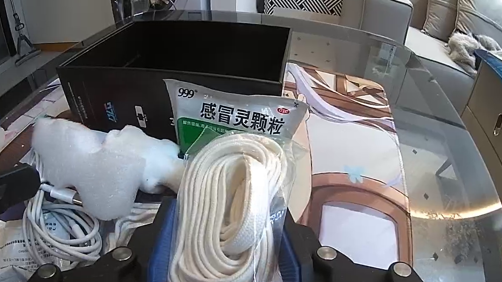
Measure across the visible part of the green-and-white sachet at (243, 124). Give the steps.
Physical size ≈ 7.4 cm
Endpoints: (174, 114), (295, 133)
Size in pixels = √((295 - 174)² + (133 - 114)²) = 122 px
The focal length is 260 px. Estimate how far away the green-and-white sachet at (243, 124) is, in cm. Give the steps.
Distance = focal length × physical size / size in pixels = 260 × 7.4 / 122 = 15.8 cm
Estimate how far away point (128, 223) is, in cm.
13.4
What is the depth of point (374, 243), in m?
0.137
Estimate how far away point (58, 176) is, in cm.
13.3
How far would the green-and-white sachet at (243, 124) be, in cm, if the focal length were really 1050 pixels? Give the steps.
Distance = focal length × physical size / size in pixels = 1050 × 7.4 / 122 = 63.7 cm
